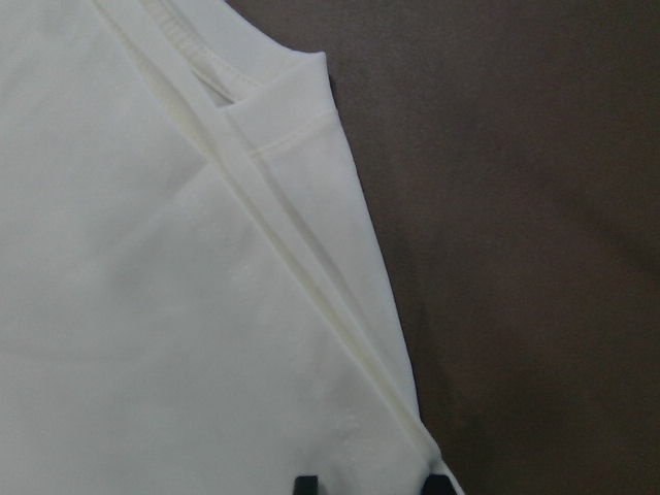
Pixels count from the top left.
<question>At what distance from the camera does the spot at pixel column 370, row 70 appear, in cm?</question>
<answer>Approximately 16.8 cm</answer>
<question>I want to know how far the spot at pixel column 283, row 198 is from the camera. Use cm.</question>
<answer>Approximately 16.8 cm</answer>
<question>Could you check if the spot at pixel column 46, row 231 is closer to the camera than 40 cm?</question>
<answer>Yes</answer>
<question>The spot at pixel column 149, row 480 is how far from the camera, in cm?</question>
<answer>Approximately 16.5 cm</answer>
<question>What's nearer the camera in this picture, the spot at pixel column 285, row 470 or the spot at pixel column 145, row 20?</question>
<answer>The spot at pixel column 285, row 470</answer>
